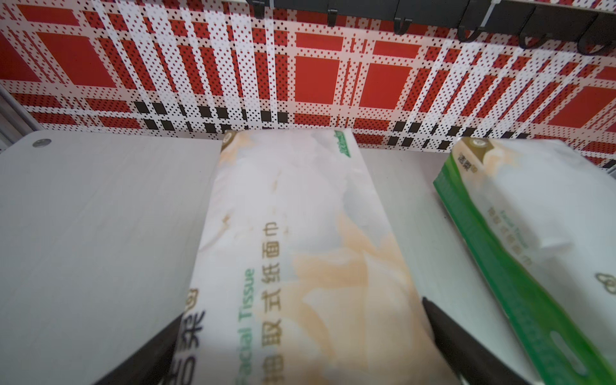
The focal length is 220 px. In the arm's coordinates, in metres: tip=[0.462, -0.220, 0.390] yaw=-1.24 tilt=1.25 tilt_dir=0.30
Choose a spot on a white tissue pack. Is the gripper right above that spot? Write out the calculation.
White tissue pack: at (293, 217)
Spot straight below the gripper: (305, 332)
Gap right in the image ≈ -0.010 m
Gap up in the image ≈ 0.027 m
Image right, in the arm's axes = (cos(yaw), sin(yaw)) = (cos(-1.24), sin(-1.24)) = (0.325, -0.946)
Image up, in the arm's axes = (-sin(yaw), cos(yaw)) = (0.946, 0.325)
Move = gap right · image right + gap up · image up = -0.010 · (0.325, -0.946) + 0.027 · (0.946, 0.325) = (0.022, 0.018) m
New position = tip + move = (0.462, -0.220) + (0.022, 0.018) = (0.484, -0.202) m
Length of the move = √(0.022² + 0.018²) = 0.028 m
Lined up (within 0.02 m)? 0.028 ≥ 0.02, so no
